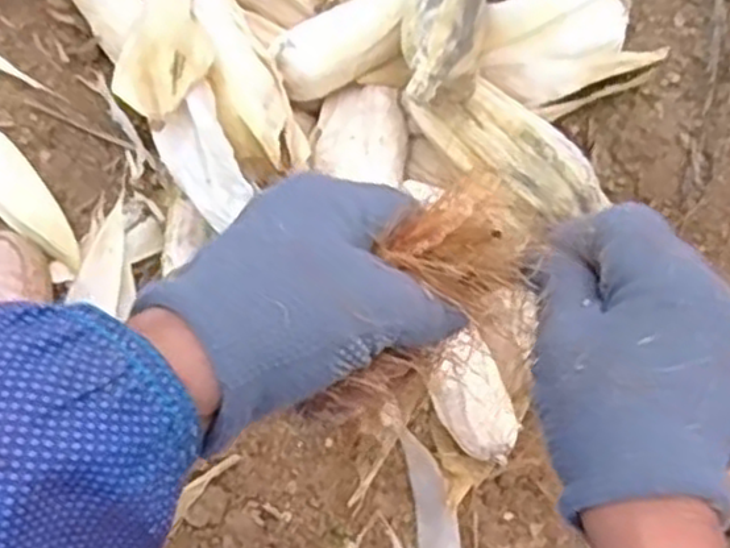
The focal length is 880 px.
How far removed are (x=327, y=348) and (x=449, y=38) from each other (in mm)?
468

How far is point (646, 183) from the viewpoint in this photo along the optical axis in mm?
751

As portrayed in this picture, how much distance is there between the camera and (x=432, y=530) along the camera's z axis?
70.1 cm

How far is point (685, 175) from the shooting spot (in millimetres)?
740

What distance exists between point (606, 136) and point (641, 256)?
20.34 inches

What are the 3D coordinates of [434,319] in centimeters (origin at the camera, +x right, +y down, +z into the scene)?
(2.4, 1.6, 29.7)

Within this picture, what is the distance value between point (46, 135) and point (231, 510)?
0.363m

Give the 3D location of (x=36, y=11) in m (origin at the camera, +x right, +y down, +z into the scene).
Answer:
(-0.296, -0.236, 0.829)

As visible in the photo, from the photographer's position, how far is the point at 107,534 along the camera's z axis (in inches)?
9.43

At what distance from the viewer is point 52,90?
2.626ft

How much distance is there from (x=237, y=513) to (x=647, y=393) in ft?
1.533

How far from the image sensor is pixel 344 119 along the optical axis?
774mm

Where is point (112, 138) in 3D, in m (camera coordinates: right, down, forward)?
(-0.224, -0.119, 0.806)

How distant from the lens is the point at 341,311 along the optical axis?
0.848 feet

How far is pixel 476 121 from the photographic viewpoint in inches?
27.47

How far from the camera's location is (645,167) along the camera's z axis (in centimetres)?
75.4

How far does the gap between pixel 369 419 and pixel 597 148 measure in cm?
31.3
